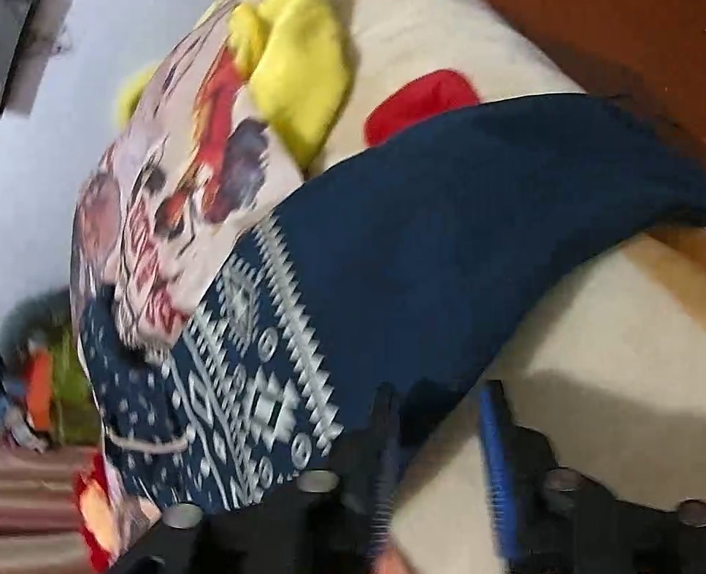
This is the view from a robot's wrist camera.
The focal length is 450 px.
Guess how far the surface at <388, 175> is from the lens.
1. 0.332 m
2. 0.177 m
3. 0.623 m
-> 2. 0.177 m
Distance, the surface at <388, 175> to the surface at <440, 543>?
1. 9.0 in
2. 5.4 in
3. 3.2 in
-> 2. 5.4 in
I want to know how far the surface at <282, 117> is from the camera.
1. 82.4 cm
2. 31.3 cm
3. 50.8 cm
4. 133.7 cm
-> 2. 31.3 cm
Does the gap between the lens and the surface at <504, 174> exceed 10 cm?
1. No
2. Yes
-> 2. Yes
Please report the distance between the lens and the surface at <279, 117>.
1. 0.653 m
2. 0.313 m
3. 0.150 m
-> 2. 0.313 m
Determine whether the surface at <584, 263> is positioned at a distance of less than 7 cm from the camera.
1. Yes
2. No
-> 2. No
